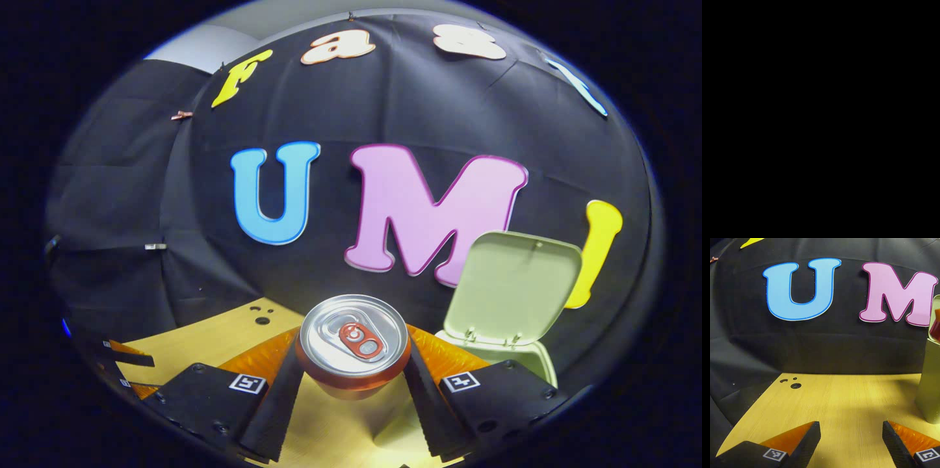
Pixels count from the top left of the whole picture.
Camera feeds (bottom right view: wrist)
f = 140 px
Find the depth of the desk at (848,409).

Approx. 0.444 metres

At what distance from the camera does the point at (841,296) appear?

Approx. 0.504 metres

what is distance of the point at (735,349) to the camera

Approx. 0.644 metres

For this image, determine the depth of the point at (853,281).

Approx. 0.472 metres

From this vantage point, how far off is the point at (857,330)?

Approx. 0.560 metres

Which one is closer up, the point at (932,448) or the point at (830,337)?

The point at (932,448)

